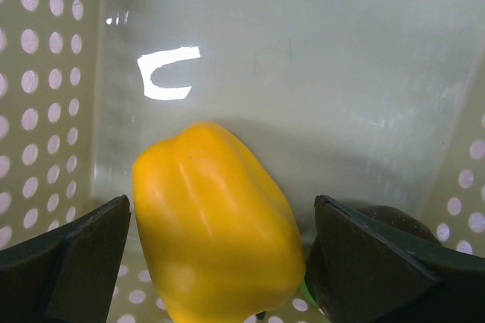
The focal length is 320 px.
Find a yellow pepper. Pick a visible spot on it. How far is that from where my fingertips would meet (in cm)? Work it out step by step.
Where the fingertips would meet: pixel (222, 206), depth ≈ 14.8 cm
Yellow pepper: pixel (219, 233), depth ≈ 11.8 cm
Forward = object depth − fingertip depth = 11.8 − 14.8 = -3.0 cm
Right of the fingertips ≈ -0.1 cm
Down from the fingertips ≈ 0.5 cm
Total distance = √(forward² + right² + down²) = √((-3.0)² + (-0.1)² + 0.5²) = 3.0 cm
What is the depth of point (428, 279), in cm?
6.6
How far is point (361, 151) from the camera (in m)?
0.173
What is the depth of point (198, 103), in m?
0.172
